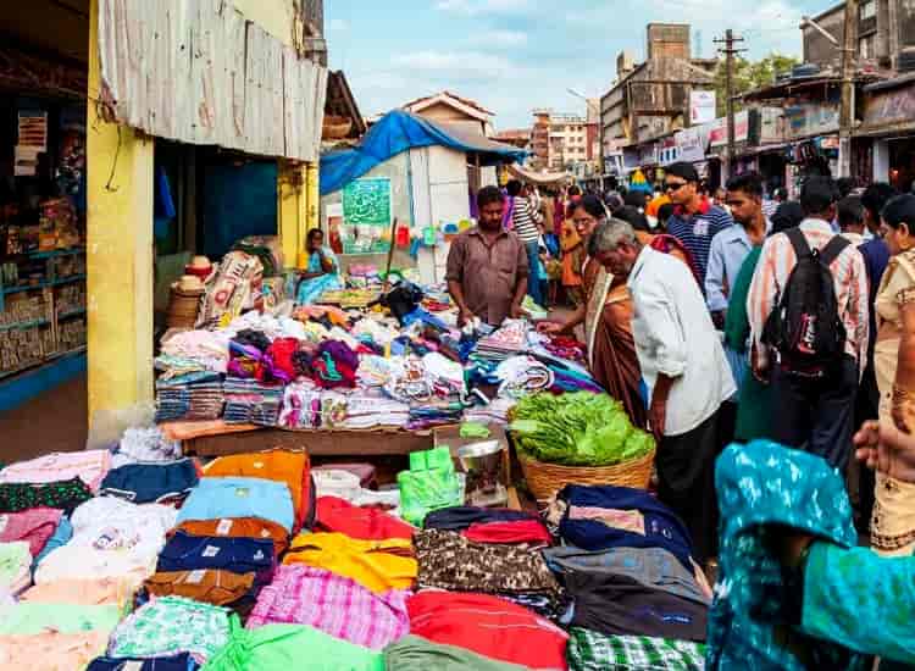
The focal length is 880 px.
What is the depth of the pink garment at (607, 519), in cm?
366.0
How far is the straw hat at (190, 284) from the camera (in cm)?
743.4
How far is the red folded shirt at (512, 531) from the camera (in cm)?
369.5
